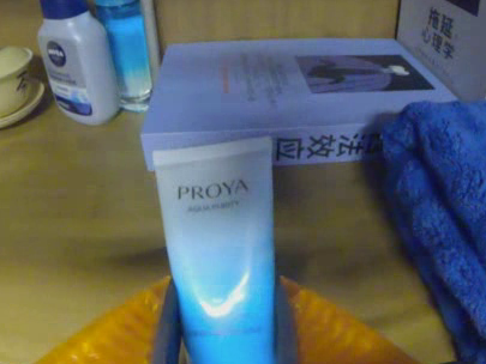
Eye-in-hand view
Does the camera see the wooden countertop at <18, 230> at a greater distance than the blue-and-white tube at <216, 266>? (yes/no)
yes
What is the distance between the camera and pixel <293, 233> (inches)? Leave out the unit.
8.6
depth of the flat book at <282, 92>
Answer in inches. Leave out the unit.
10.7
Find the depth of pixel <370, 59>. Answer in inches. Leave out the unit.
12.7
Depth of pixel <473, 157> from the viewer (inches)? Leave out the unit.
6.3
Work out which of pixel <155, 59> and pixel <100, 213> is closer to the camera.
pixel <100, 213>
